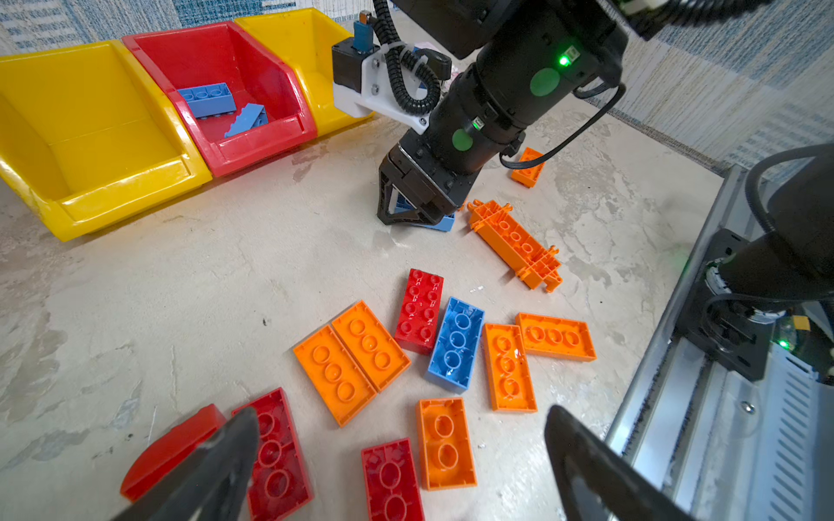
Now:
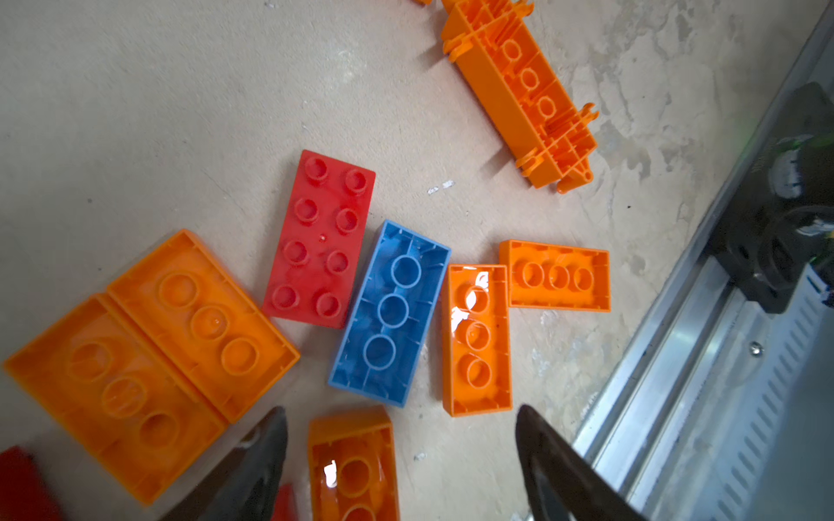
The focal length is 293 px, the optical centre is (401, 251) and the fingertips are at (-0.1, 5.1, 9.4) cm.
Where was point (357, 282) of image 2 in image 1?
[438, 326]
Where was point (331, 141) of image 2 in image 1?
[420, 267]
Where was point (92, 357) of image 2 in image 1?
[323, 352]
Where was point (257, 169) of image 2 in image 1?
[386, 280]
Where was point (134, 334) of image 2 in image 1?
[341, 343]
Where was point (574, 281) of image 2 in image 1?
[566, 339]
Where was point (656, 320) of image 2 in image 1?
[648, 378]
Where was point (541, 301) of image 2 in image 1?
[546, 349]
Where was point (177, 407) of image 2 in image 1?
[355, 380]
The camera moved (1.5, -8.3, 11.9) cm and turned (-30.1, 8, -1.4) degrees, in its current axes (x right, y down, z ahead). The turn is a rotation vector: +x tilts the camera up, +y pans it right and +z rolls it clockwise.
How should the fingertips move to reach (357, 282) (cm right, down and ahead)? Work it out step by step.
Same point in image 1: (438, 326)
Lens distortion: small
Without the rotation = (438, 326) rotated by (30.1, -8, 1.4) degrees = (396, 169)
Disparity in y = 169 - 282 = -113 px
Pixels from centre = 169 - 251 = -82 px
Depth = (focal length * move down - pixels from centre * move ahead) / disparity = (293 * (-8.3) - (-82) * 11.9) / (-113) = (-2431.9 - (-975.8)) / (-113) = -1456.1 / (-113) = 12.9 cm
Right of the camera = (x - centre x) * depth / focal length = (357 - 401) * 12.9 / 293 = -1.9 cm
Down from the camera = (y - centre y) * depth / focal length = (282 - 251) * 12.9 / 293 = 1.4 cm
From the fingertips = (right, down, depth) - fingertips = (-1.9, 1.4, 12.9) - (-0.1, 5.1, 9.4) = (-1.8, -3.7, 3.5) cm
Between the fingers? no
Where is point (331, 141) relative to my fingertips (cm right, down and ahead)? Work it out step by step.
Same point in image 1: (420, 267)
Lens distortion: small
Without the rotation = (420, 267) rotated by (30.1, -8, 1.4) degrees = (379, 102)
Disparity in x = 379 - 331 = 48 px
Pixels from centre = 379 - 401 = -22 px
Depth = (focal length * move right - pixels from centre * move ahead) / disparity = (293 * 1.5 - (-22) * 11.9) / 48 = (439.5 - (-261.8)) / 48 = 701.3 / 48 = 14.6 cm
Right of the camera ~ -3.5 cm
Down from the camera ~ -5.1 cm
From the fingertips = (right, down, depth) - fingertips = (-3.5, -5.1, 14.6) - (-0.1, 5.1, 9.4) = (-3.4, -10.2, 5.2) cm
Between the fingers? no
